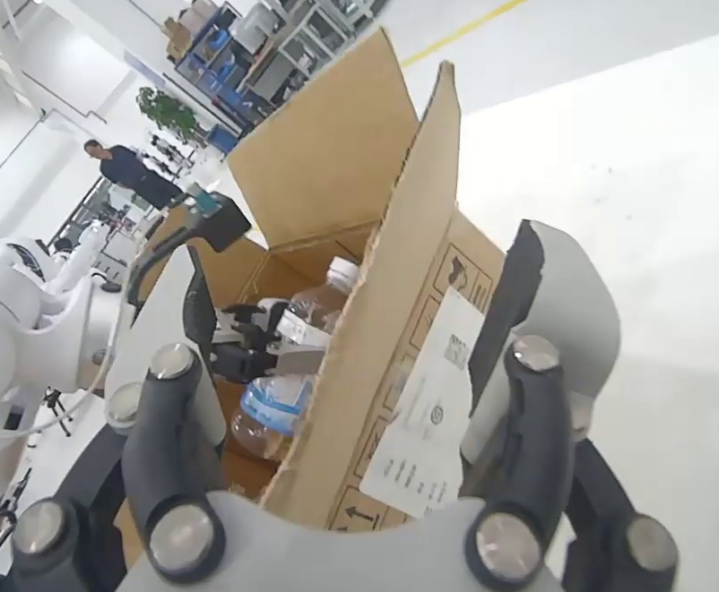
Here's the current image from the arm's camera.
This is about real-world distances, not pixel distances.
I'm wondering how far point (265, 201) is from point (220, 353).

190 mm

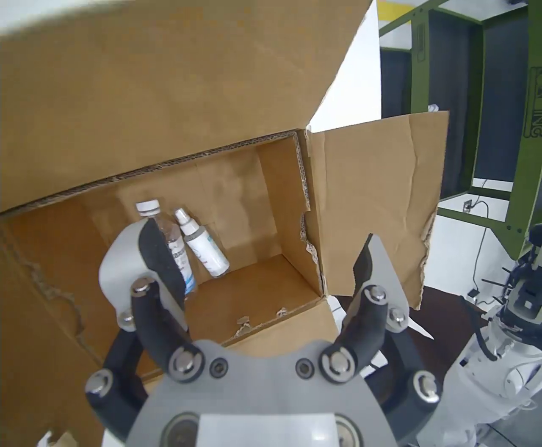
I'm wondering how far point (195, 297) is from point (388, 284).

334 mm

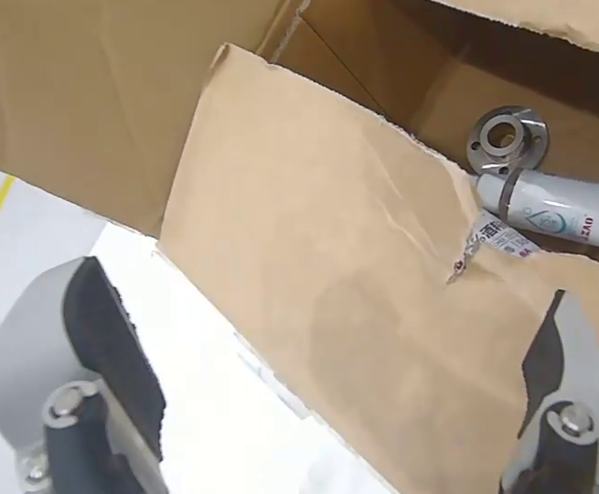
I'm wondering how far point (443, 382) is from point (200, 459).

342 mm

